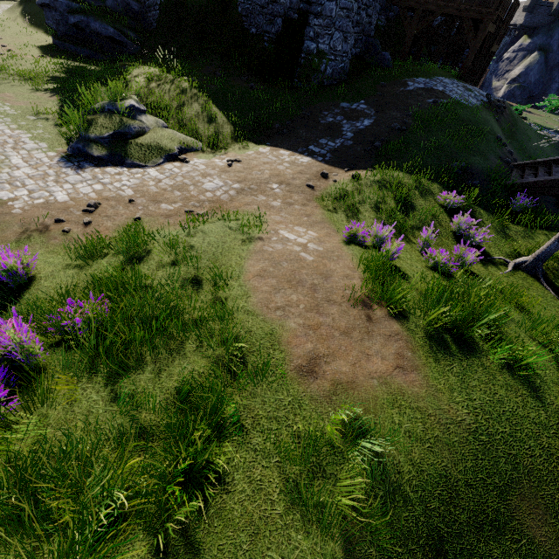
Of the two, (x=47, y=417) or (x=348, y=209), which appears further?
(x=348, y=209)

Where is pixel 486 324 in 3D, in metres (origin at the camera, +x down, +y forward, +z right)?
(0.78, 4.83, 3.59)

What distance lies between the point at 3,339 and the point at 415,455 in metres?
4.98

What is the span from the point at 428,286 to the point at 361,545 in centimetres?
428

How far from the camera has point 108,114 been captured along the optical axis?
9719 mm

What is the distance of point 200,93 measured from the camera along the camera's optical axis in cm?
1351

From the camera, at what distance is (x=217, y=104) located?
1316 centimetres

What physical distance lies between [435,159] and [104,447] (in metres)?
11.9

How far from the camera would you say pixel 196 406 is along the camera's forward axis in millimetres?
3160

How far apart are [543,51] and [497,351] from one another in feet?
190

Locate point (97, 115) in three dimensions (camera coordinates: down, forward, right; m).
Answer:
(-5.70, 9.73, -6.34)

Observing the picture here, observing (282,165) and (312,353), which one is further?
(282,165)

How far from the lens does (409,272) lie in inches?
246

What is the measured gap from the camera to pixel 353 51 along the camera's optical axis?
50.1ft

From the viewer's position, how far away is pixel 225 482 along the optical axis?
2883 millimetres

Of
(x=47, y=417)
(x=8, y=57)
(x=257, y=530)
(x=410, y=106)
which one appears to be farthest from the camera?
(x=8, y=57)

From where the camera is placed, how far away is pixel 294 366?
12.8 ft

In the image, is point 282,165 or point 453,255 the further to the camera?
point 282,165

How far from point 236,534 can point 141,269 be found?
4067mm

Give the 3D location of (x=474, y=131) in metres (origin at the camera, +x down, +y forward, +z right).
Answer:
(-6.10, 11.52, 8.04)

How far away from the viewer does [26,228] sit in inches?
255

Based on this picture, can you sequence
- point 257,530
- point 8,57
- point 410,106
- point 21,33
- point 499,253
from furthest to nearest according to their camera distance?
1. point 21,33
2. point 8,57
3. point 410,106
4. point 499,253
5. point 257,530

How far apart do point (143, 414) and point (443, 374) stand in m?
4.14
